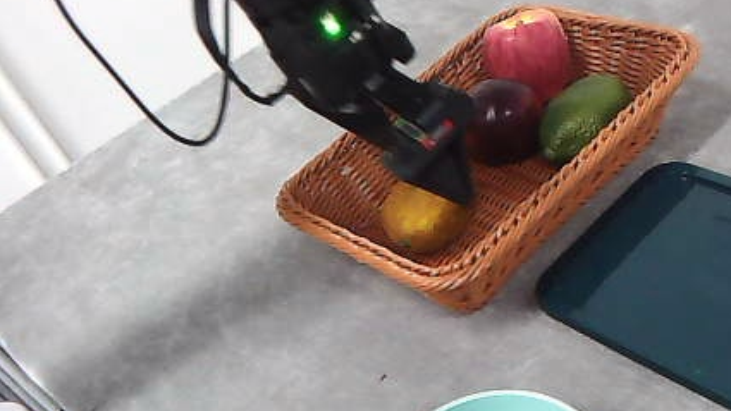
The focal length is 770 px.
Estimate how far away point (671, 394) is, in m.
0.442
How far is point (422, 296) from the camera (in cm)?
54.2
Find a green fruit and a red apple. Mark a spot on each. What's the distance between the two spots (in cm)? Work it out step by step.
Green fruit: at (587, 107), depth ≈ 53.8 cm
Red apple: at (525, 47), depth ≈ 58.8 cm
Offset across the image ≈ 7.1 cm
Depth offset = 58.8 − 53.8 = 5.0 cm
Straight-line distance = √(offset across the image² + depth offset²) = √(7.1² + 5.0²) = 8.7 cm
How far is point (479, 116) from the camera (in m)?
0.567
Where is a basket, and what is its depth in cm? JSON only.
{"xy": [334, 198], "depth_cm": 58.8}
